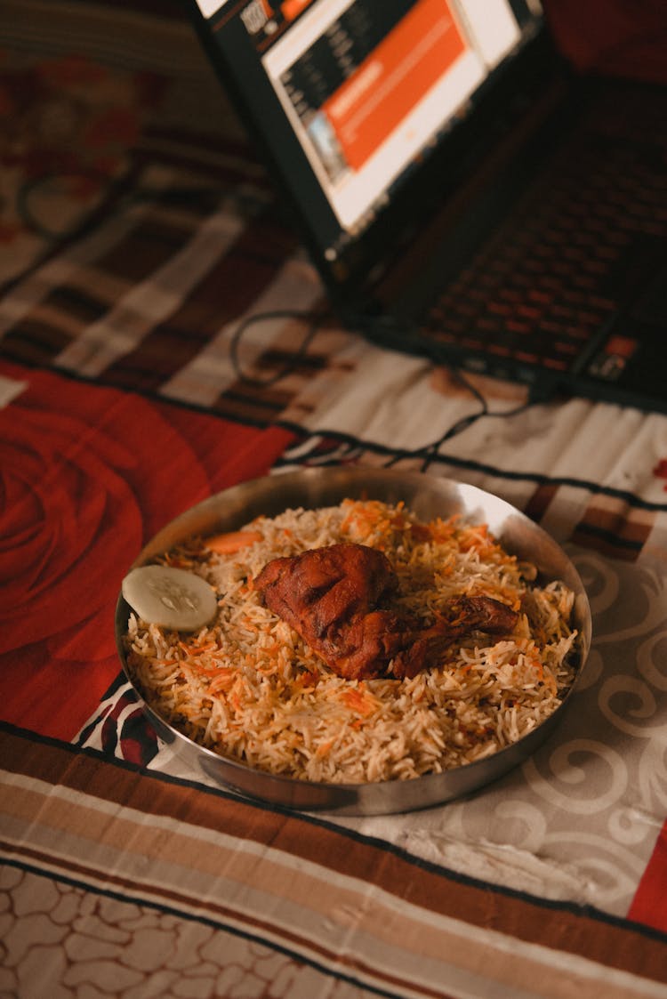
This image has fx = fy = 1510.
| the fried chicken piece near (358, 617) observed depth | 74.3 cm |
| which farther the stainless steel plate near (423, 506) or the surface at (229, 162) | the surface at (229, 162) |
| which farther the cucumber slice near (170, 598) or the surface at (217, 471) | the surface at (217, 471) |
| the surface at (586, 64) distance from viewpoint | 120.3 cm |
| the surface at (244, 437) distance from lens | 96.8 cm |
